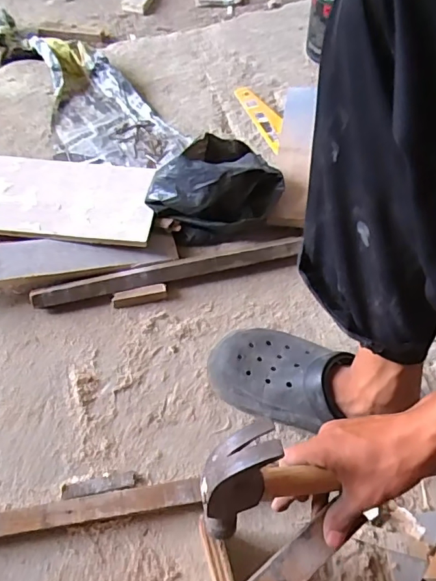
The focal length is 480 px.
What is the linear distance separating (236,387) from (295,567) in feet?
0.783

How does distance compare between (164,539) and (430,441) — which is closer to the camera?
(430,441)

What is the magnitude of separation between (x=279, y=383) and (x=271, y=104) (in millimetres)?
585

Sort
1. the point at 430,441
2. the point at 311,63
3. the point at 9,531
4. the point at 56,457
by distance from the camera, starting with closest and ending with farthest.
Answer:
the point at 430,441
the point at 9,531
the point at 56,457
the point at 311,63

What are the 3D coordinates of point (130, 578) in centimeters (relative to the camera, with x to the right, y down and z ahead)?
(-9.9, 32.9, 51.3)

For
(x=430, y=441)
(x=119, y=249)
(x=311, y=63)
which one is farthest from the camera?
(x=311, y=63)

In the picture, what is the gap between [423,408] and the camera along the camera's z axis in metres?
0.371

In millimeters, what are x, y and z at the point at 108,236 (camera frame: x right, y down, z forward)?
(-157, -75, 702)

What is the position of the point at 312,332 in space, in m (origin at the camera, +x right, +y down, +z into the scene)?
(0.135, 0.062, 0.701)

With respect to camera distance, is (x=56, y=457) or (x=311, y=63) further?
(x=311, y=63)

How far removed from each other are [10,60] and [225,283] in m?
0.624

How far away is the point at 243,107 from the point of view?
932mm

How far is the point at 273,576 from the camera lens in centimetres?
37.8

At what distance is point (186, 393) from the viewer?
639 mm

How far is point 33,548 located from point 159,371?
266 mm

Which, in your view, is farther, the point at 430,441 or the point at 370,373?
the point at 370,373

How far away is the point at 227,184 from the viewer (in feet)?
2.252

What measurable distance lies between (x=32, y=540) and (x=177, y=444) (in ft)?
0.669

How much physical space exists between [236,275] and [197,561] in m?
0.400

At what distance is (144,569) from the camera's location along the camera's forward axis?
0.514 m

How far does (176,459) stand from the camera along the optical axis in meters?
0.592

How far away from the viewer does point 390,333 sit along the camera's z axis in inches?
18.61

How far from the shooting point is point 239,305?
714 millimetres
